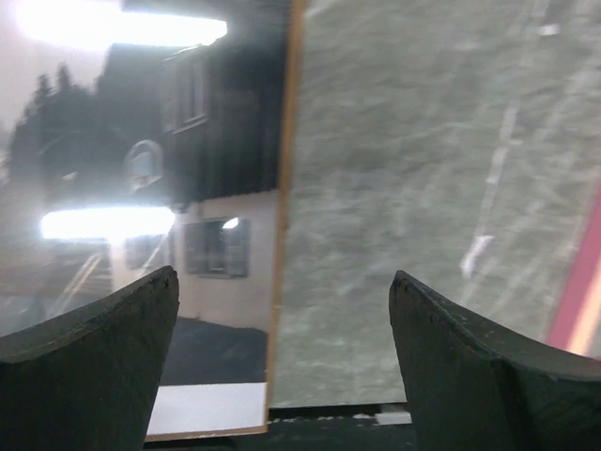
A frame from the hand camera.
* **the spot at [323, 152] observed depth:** 8.7in
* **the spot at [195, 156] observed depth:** 8.1in
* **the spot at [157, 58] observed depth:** 7.4in
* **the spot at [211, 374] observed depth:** 10.0in
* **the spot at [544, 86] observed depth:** 9.1in
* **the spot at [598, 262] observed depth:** 10.3in
